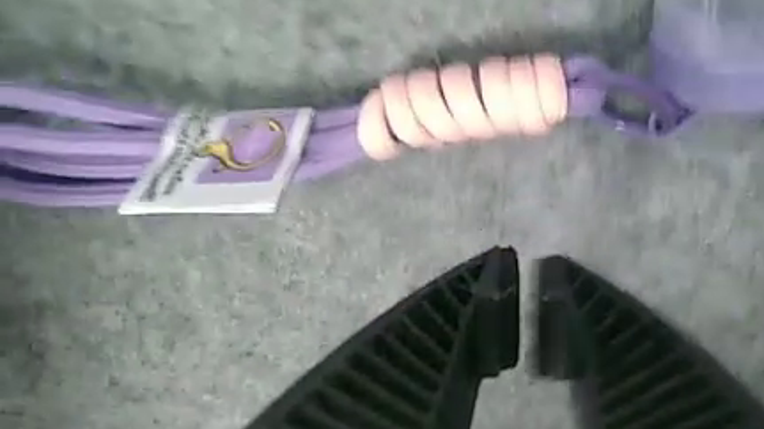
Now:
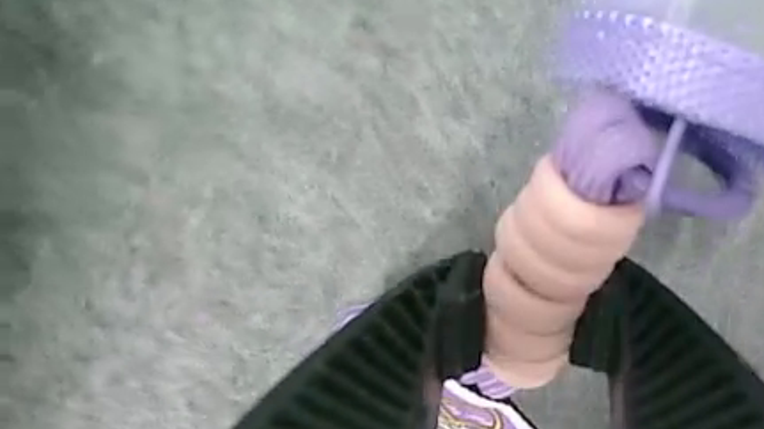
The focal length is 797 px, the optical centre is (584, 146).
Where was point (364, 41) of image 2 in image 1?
[321, 38]
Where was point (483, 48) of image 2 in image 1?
[454, 18]
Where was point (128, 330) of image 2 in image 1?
[161, 400]
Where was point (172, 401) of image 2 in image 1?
out of view
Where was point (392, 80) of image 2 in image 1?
[364, 77]
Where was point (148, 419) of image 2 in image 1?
out of view
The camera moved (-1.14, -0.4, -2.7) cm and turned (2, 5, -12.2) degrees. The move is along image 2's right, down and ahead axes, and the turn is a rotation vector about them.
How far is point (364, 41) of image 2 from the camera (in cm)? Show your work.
Match in image 1: (321, 38)
Lens distortion: small
With the camera's turn undone = (321, 38) rotated by (-2, -5, 12.2) degrees = (271, 1)
Disparity in x = 271 − 364 = -93 px
Pixels from centre = 271 − 584 = -313 px
Depth = (focal length × move right − pixels from centre × move ahead) / disparity = (797 × (-1.14) − (-313) × (-2.7)) / (-93) = (-908.58 − 845.1) / (-93) = -1753.68 / (-93) = 18.9 cm
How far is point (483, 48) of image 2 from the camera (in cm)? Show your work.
Match in image 1: (454, 18)
Lens distortion: small
With the camera's turn undone = (454, 18) rotated by (-2, -5, 12.2) degrees = (410, 12)
Disparity in x = 410 − 483 = -73 px
Pixels from centre = 410 − 584 = -174 px
Depth = (focal length × move right − pixels from centre × move ahead) / disparity = (797 × (-1.14) − (-174) × (-2.7)) / (-73) = (-908.58 − 469.8) / (-73) = -1378.38 / (-73) = 18.9 cm
